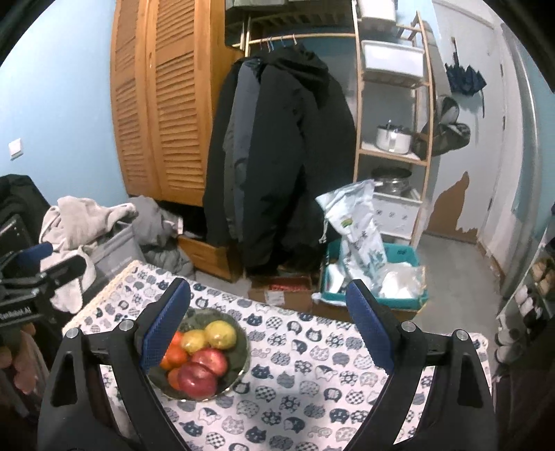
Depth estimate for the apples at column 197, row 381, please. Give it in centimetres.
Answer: 26.7
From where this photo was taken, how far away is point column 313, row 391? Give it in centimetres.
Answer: 32.3
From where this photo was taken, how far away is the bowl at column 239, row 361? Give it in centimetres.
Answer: 37.9
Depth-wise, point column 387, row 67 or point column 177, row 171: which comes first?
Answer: point column 387, row 67
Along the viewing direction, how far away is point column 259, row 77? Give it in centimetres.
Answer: 58.8
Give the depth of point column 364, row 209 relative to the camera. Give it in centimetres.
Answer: 64.6
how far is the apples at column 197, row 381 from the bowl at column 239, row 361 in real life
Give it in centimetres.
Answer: 12.8
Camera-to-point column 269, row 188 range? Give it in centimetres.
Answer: 62.0
